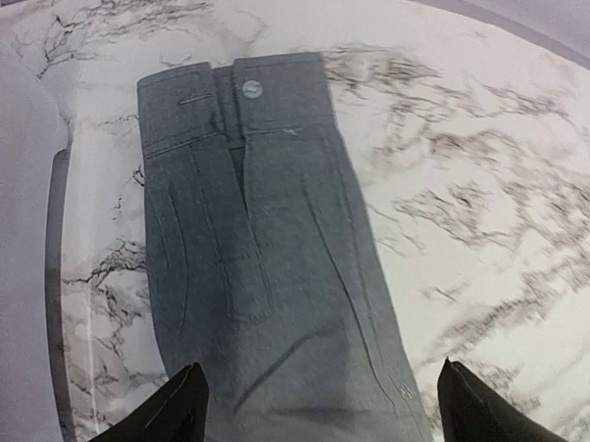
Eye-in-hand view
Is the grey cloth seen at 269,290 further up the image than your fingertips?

Yes.

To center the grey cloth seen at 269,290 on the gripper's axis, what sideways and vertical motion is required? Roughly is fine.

3 cm left, 2 cm down.

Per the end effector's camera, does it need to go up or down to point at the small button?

Up.

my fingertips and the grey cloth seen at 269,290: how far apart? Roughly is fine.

9 cm.

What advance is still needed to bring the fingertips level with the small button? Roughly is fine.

13 cm.

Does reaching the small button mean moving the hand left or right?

Left.

